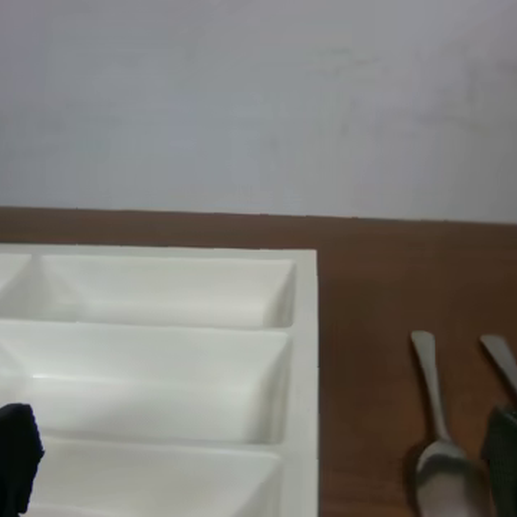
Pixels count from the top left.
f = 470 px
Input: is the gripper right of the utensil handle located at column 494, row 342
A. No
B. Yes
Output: A.
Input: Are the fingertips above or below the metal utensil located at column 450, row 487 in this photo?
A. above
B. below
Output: A.
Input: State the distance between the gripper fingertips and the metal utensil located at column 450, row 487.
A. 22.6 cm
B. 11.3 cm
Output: A.
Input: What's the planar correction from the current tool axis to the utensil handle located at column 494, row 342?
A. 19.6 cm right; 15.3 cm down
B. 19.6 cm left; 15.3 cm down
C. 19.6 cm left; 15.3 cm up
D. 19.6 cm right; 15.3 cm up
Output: A.
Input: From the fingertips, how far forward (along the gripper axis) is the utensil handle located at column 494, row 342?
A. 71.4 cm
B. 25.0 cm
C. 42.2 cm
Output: B.
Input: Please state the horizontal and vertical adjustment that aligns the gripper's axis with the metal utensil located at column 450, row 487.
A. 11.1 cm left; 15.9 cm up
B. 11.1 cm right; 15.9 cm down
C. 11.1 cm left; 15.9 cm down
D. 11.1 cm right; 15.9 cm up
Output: B.
